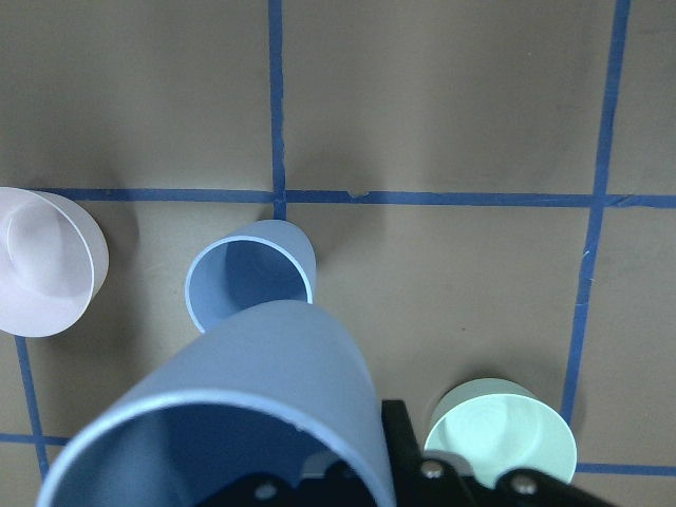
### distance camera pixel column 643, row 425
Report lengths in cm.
41.1 cm.

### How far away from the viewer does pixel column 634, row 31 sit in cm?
33.4 cm.

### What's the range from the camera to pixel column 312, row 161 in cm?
37.1 cm.

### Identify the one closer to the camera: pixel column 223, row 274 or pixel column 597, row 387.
Pixel column 223, row 274.

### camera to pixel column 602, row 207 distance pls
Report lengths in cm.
36.6 cm.

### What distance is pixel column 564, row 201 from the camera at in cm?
36.7 cm.

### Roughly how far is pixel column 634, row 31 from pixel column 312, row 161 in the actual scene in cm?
24.2 cm.

